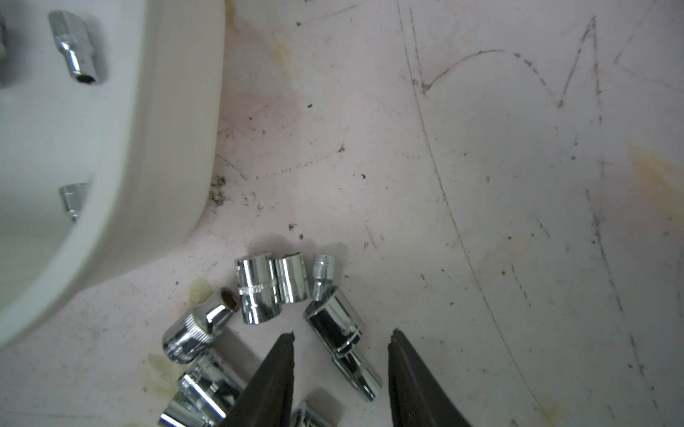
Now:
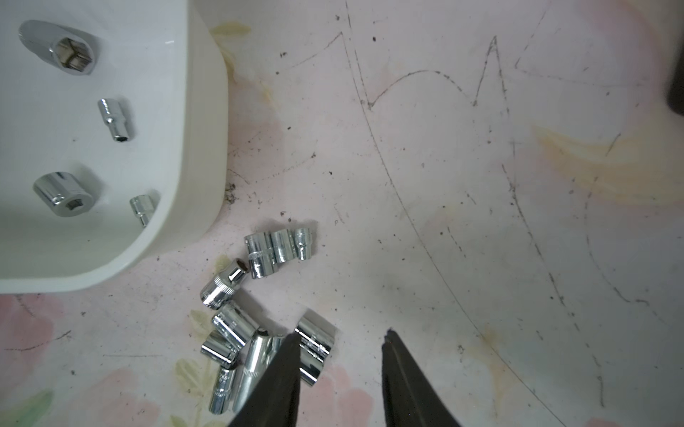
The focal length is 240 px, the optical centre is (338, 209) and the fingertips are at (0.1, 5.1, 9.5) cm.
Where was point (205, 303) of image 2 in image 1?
[169, 354]
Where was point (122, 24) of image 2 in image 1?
out of view
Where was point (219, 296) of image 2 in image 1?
[190, 344]
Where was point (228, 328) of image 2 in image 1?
[204, 393]
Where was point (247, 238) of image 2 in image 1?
[239, 263]
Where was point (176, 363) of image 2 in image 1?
[121, 425]
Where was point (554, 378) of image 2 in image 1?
out of view
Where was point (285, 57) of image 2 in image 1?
[312, 3]
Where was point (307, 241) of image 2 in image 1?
[328, 275]
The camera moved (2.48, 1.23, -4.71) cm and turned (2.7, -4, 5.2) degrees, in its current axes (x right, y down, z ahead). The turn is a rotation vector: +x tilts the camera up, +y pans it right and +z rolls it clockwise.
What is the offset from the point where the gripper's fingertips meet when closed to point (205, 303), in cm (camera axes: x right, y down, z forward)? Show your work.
Same point in image 1: (169, 354)
Lens distortion: small
Without the rotation = (169, 354) rotated by (-2.7, 4, -5.2) degrees = (202, 377)
Disparity in y = 377 - 303 = 74 px
Pixels from centre = 377 - 209 = 168 px
Depth = (focal length * move down - pixels from centre * move ahead) / disparity = (240 * 1.23 - 168 * (-4.71)) / 74 = (295.2 - (-791.28)) / 74 = 1086.48 / 74 = 14.7 cm
Right of the camera: about -8.2 cm
Down from the camera: about 5.4 cm
From the fingertips = (right, down, depth) - fingertips = (-8.2, 5.4, 14.7) - (0.1, 5.1, 9.5) = (-8.3, 0.3, 5.2) cm
Between the fingers? no
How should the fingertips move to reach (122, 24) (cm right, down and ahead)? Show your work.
Same point in image 1: out of view, so can't triangulate
Depth by eye: about 16.1 cm
Right of the camera: about -14.6 cm
Down from the camera: about -11.7 cm
From the fingertips = (right, down, depth) - fingertips = (-14.6, -11.7, 16.1) - (0.1, 5.1, 9.5) = (-14.7, -16.8, 6.6) cm
Between the fingers? no
